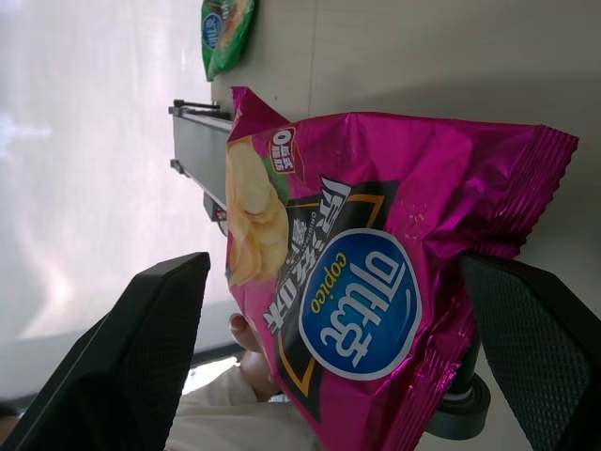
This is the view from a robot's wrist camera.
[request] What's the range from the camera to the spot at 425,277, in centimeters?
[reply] 9.8 centimeters
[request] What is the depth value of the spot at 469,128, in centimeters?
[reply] 9.1 centimeters
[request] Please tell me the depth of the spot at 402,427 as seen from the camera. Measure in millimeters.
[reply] 100 millimeters
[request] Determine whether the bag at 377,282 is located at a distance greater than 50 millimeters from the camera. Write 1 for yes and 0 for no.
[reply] 1
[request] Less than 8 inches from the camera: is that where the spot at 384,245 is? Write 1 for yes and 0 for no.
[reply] 1
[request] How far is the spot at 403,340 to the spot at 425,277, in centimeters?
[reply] 1.9 centimeters
